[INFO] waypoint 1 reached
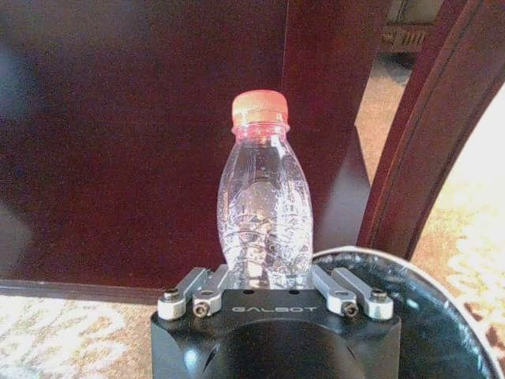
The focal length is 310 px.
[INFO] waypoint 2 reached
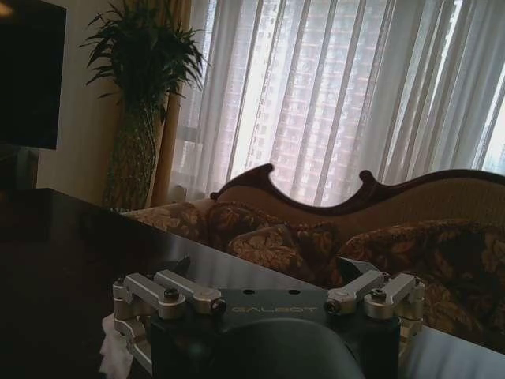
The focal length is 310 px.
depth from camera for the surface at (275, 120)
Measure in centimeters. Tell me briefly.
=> Around 243.9 cm.
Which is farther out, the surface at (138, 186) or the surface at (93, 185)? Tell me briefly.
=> The surface at (93, 185), I'd say.
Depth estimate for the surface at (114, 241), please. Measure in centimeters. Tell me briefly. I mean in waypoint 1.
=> 58.5 cm from the camera.
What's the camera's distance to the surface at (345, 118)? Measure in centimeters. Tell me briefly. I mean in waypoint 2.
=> Roughly 222.9 cm.
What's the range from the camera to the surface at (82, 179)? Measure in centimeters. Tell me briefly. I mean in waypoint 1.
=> Roughly 68.7 cm from the viewpoint.
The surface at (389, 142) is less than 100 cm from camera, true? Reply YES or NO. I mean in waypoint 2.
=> NO.
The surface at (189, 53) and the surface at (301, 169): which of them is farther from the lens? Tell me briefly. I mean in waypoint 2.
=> The farther one is the surface at (301, 169).
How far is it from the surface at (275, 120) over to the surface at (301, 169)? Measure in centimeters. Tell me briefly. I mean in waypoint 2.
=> About 44.3 cm apart.
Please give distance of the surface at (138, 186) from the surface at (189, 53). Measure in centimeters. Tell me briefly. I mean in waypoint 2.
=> Close to 96.9 cm.
